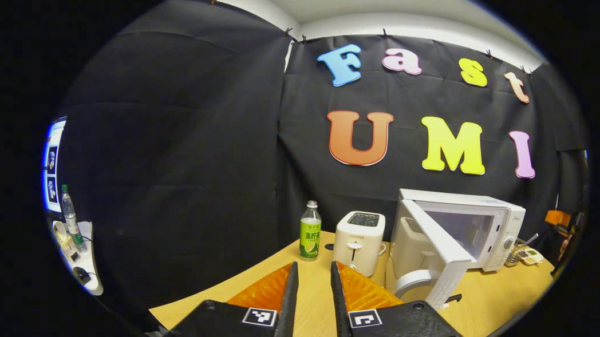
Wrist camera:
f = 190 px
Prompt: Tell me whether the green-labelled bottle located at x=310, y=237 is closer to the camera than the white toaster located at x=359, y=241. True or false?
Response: False.

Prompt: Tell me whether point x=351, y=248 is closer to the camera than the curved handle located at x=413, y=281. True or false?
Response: False.

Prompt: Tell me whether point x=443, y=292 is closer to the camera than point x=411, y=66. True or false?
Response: True.

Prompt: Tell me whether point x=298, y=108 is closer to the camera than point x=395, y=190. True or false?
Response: False.

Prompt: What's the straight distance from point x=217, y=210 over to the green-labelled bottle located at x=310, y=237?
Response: 41 cm.

